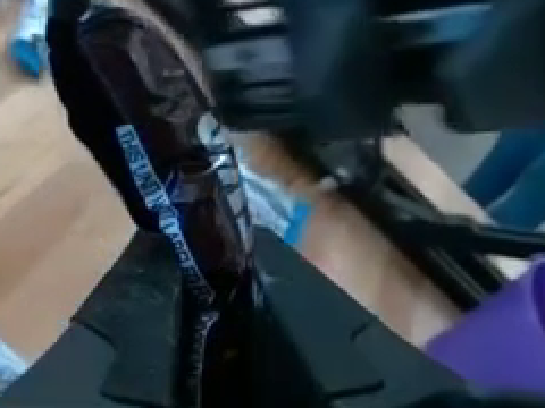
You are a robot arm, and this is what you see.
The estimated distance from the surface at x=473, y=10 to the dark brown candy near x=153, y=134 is 16.2 centimetres.
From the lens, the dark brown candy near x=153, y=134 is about 9.2 centimetres away.
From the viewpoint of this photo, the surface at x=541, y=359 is 53.3 centimetres away.
